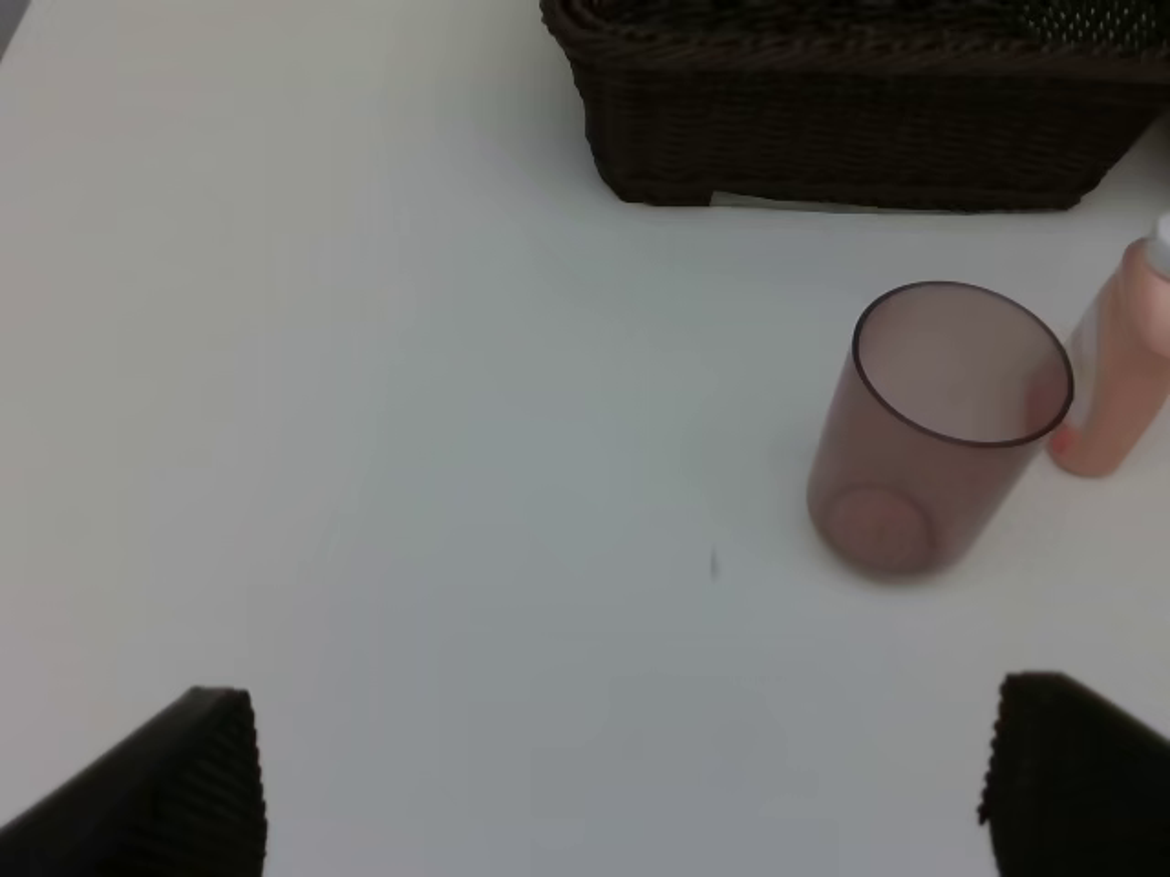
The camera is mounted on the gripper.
Actual length of the mauve cup seen at (957, 382), please. In centimetres, please.
Answer:
11.0
Where along the depth axis is the mauve cup seen at (957, 382), counting from the camera? In centimetres, please.
Answer:
41.2
Across, is the mauve cup seen at (957, 382) bigger than 5 cm?
Answer:
Yes.
What's the depth of the brown basket seen at (920, 105) in this frame? In centimetres, please.
Answer:
49.0
please estimate depth for the pink bottle seen at (1119, 348)
In centimetres, please.
Answer:
42.5
